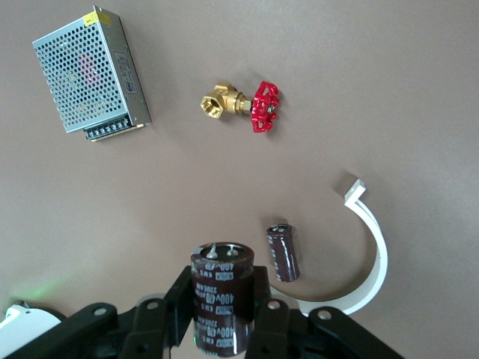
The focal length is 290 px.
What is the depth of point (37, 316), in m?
0.502
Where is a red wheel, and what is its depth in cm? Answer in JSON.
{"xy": [260, 109], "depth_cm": 27.5}
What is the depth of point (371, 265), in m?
0.330
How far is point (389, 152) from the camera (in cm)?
29.4
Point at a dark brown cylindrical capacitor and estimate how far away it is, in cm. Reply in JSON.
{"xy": [221, 295], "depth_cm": 12.5}
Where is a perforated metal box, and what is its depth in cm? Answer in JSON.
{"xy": [92, 72], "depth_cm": 32.4}
